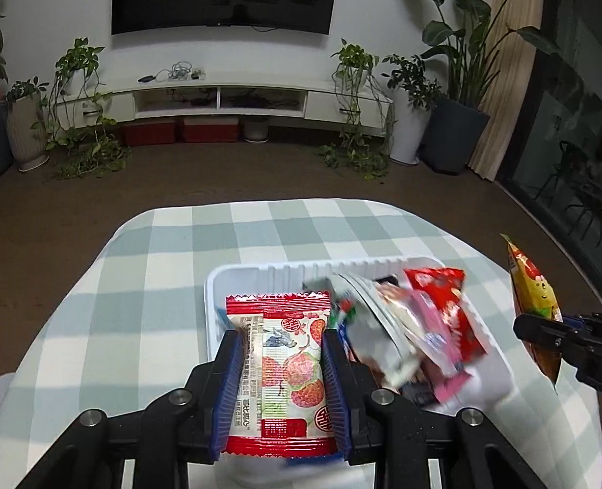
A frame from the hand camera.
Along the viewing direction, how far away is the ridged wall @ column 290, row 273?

Its depth is about 30.5 centimeters.

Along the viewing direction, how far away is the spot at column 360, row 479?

Its depth is about 17.7 centimeters.

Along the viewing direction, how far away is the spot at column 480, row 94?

Its depth is about 162.9 centimeters.

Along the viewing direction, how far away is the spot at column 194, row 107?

Its depth is about 157.0 centimeters.

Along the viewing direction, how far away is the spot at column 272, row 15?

Its depth is about 145.7 centimeters.

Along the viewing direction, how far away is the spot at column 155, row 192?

Its depth is about 127.6 centimeters.

